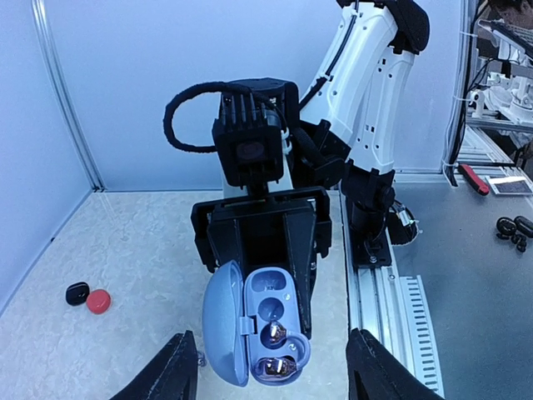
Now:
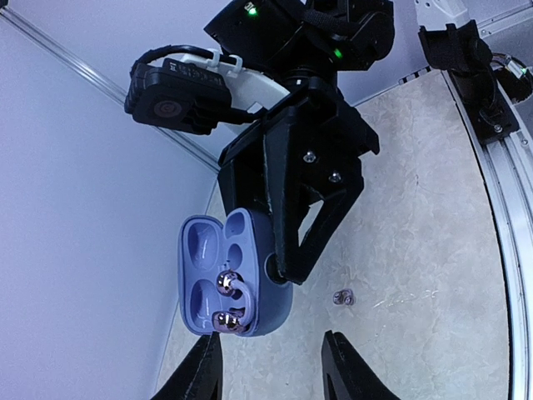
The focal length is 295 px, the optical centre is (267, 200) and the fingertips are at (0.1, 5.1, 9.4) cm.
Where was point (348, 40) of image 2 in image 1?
[312, 168]
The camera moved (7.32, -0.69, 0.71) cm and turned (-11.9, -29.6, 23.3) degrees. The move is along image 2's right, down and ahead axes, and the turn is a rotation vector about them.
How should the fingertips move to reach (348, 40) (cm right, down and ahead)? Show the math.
Same point in image 1: (312, 168)
Lens distortion: too large to triangulate
Estimated depth ~ 20.1 cm
Right of the camera ~ 6.3 cm
Down from the camera ~ -12.5 cm
Offset = (right, down, depth) - fingertips = (6.3, -12.5, 20.1) - (0.1, 5.1, 9.4) = (6.2, -17.6, 10.7) cm
Between the fingers? no
